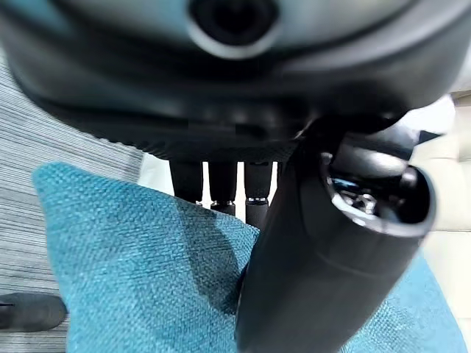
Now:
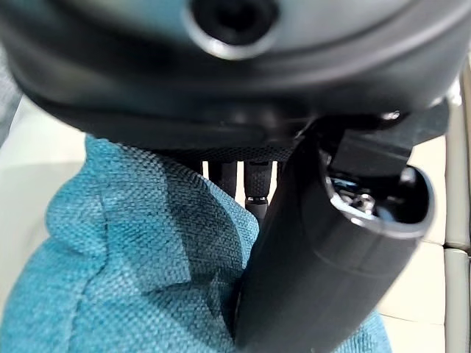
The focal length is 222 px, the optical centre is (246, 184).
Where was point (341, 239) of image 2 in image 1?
on the gripper
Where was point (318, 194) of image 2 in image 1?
on the gripper
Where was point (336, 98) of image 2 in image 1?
on the gripper
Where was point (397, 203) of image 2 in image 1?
on the gripper
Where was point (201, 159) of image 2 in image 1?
on the gripper
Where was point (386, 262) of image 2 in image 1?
on the gripper
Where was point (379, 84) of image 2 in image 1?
on the gripper
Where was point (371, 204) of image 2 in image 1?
on the gripper
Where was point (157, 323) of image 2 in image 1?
out of view
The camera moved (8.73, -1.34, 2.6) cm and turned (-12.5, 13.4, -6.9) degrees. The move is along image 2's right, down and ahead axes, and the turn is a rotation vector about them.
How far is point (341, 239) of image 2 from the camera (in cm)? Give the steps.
Match in image 1: it moves with the camera, so can't triangulate
Depth ≈ 5.3 cm
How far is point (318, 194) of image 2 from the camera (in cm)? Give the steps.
Match in image 1: it moves with the camera, so can't triangulate
Depth ≈ 5.5 cm
